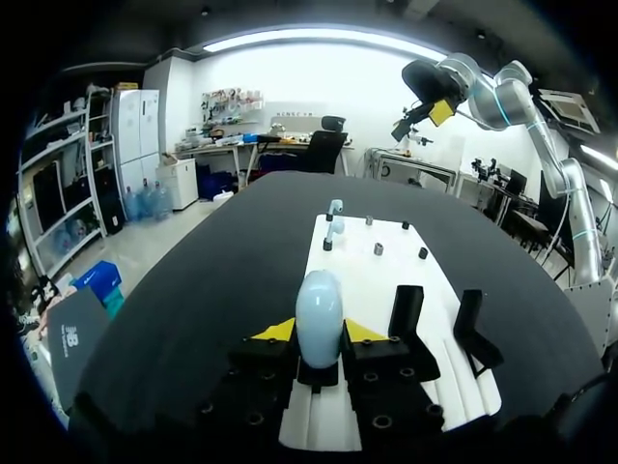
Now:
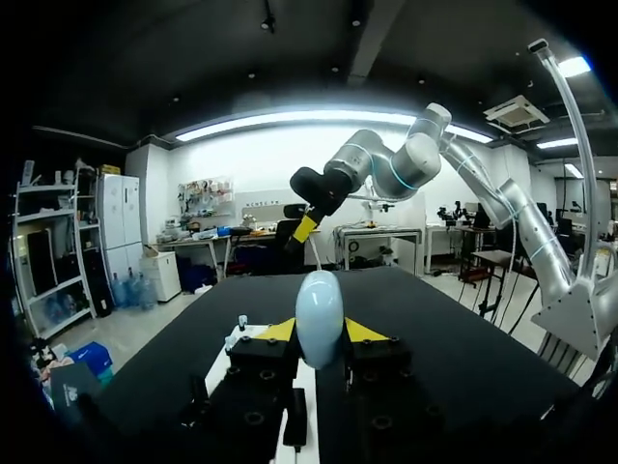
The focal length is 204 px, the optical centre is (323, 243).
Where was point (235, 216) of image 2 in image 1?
[263, 123]
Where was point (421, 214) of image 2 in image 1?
[457, 158]
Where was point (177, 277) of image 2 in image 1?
[195, 185]
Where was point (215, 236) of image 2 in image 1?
[241, 142]
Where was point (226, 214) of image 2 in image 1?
[253, 121]
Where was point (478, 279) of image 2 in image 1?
hidden
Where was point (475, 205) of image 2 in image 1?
[508, 170]
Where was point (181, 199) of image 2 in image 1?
[204, 108]
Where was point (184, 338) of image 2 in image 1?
[240, 232]
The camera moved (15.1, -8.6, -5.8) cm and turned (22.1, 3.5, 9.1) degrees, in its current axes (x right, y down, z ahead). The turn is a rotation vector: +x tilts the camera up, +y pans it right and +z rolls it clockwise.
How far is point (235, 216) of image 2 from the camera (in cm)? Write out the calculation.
Match in image 1: (263, 123)
Lens distortion: too large to triangulate
Depth ≈ 307.0 cm
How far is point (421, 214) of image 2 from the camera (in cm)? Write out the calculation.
Match in image 1: (457, 158)
Lens distortion: too large to triangulate
Depth ≈ 271.1 cm
